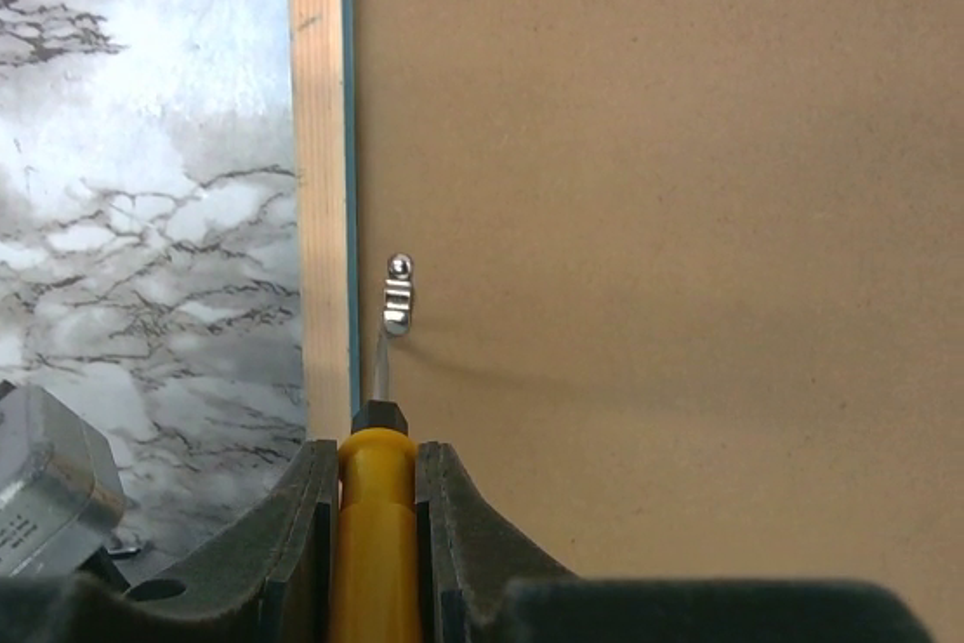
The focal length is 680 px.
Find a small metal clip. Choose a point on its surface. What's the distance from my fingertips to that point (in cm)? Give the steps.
Where the fingertips would meet: pixel (385, 459), depth ≈ 14.9 cm
Small metal clip: pixel (398, 278), depth ≈ 20.3 cm
Forward = object depth - fingertip depth = 20.3 - 14.9 = 5.4 cm
Right of the fingertips ≈ 0.2 cm
Down from the fingertips ≈ -4.6 cm
Total distance = √(forward² + right² + down²) = √(5.4² + 0.2² + (-4.6)²) = 7.1 cm
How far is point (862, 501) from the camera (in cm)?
19.6
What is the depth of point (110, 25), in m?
0.202
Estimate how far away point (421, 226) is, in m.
0.201
